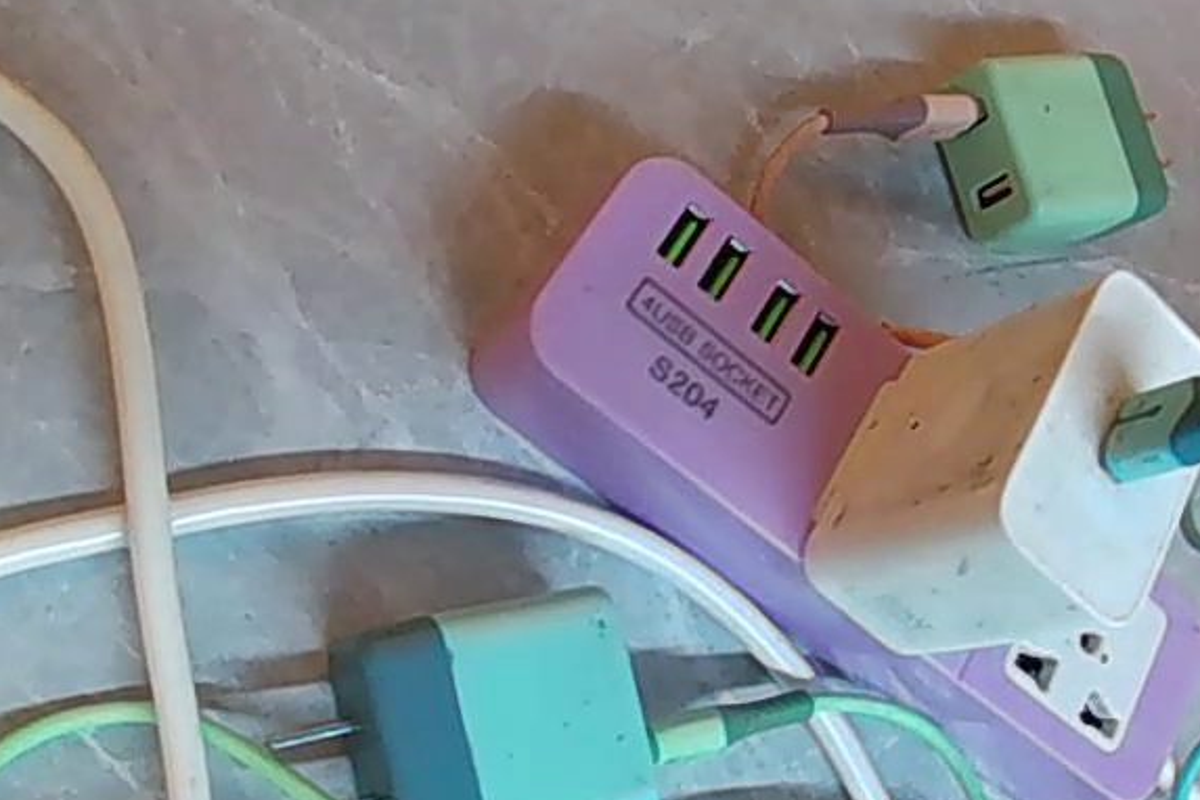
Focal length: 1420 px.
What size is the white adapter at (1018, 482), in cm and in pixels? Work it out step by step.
Real size ~ 7.3 cm
Edges: (925, 654), (1132, 274)
Size in pixels = sqrt((1132 - 925)**2 + (654 - 274)**2) = 433 px
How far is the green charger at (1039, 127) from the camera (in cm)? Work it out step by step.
Real size ~ 4.4 cm
Edges: (1016, 56), (1078, 242)
Size in pixels = sqrt((1078 - 1016)**2 + (242 - 56)**2) = 196 px
Depth = focal length * real size / size in pixels = 1420 * 4.4 / 196 = 31.9 cm
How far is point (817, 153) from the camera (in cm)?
30.4
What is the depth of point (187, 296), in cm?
23.4
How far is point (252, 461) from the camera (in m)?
0.23
